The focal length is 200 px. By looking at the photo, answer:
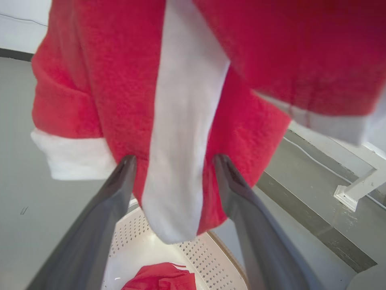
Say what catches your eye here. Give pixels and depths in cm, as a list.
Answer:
- cream basket (136, 242): 47.6 cm

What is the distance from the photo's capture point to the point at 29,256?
1.253ft

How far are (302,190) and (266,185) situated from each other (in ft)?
0.336

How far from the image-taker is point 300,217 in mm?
650

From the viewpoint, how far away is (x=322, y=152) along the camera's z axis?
2.835ft

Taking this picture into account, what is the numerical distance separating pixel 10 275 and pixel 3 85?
736mm

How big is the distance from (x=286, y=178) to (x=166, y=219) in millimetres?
643

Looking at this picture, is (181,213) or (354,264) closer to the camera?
(181,213)

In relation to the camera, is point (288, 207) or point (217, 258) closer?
point (217, 258)

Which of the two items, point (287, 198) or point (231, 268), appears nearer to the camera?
point (231, 268)

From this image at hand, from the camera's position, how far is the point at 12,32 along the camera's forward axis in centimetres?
73.9

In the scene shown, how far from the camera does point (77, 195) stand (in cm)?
51.1

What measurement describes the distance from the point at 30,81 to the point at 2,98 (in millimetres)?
148

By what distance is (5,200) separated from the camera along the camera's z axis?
43.8 cm

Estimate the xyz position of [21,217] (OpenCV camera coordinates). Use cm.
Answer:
(-42.4, 18.1, 42.8)

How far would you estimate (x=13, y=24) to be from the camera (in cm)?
72.1

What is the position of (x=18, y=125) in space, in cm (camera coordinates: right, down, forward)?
(-59.7, -6.6, 59.4)

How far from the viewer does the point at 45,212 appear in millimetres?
454
